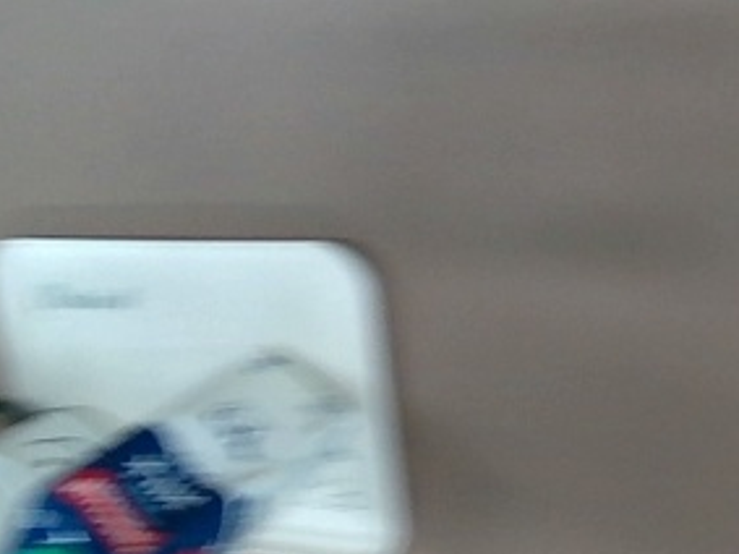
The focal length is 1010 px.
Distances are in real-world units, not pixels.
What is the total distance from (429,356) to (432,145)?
131 millimetres

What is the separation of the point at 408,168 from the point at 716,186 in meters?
0.180

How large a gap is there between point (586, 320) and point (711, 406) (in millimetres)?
85

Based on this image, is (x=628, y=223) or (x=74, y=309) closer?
(x=628, y=223)

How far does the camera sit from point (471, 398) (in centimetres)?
61.8

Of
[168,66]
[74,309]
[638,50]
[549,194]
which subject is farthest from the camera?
[74,309]

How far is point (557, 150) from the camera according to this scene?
0.544 metres

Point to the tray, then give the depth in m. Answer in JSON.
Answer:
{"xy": [223, 341], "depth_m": 0.692}

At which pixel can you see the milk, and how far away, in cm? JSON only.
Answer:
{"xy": [103, 539], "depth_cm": 52.1}

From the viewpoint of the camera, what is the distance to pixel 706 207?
512 millimetres

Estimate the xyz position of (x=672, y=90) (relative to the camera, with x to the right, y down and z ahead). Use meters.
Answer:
(0.156, -0.097, 0.503)

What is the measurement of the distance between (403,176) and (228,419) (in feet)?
0.563

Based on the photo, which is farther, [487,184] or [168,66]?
[168,66]

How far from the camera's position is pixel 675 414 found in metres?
0.554

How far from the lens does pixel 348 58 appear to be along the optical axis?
23.32 inches

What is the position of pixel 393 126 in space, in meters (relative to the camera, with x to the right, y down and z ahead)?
(0.015, -0.087, 0.591)

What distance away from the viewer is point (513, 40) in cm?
53.9

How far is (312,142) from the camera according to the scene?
0.621 metres

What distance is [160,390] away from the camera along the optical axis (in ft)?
2.402
